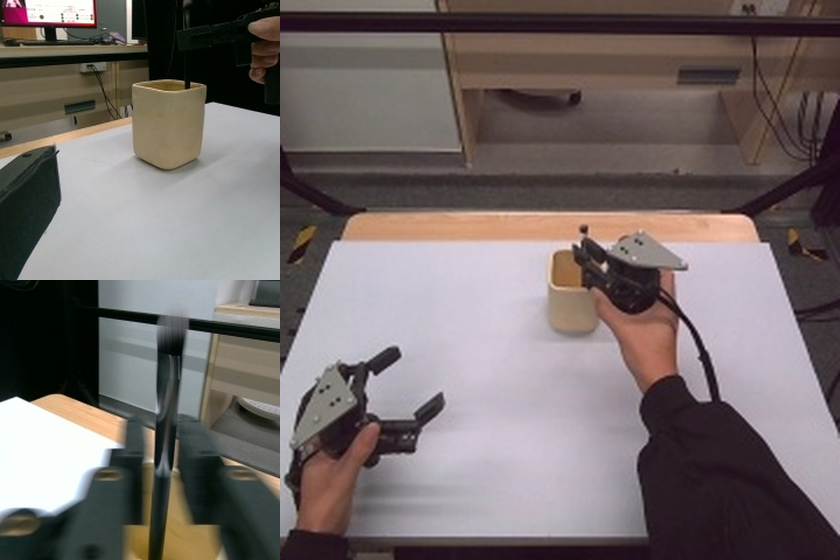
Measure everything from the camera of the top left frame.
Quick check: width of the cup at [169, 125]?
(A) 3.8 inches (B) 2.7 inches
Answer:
(A)
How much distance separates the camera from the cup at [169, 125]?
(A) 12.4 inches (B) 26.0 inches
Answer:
(A)
